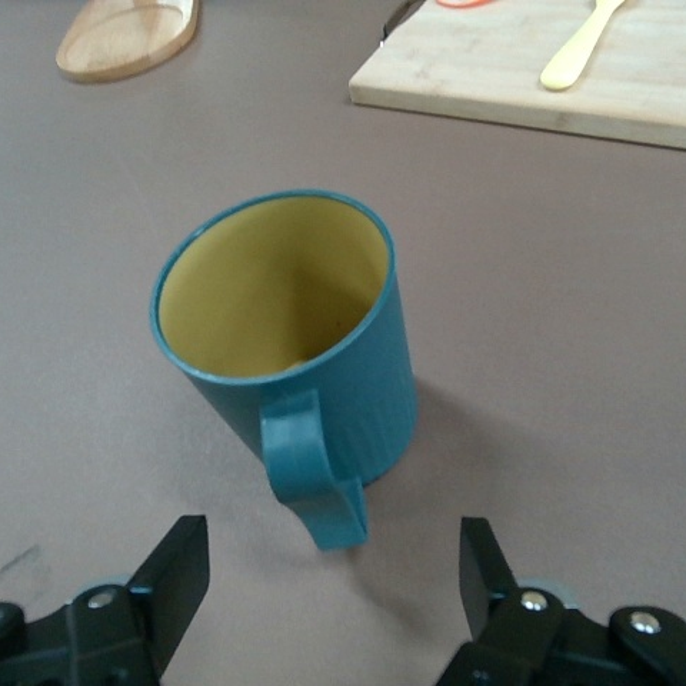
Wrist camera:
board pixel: (620, 72)
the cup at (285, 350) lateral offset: left: 0.03 m
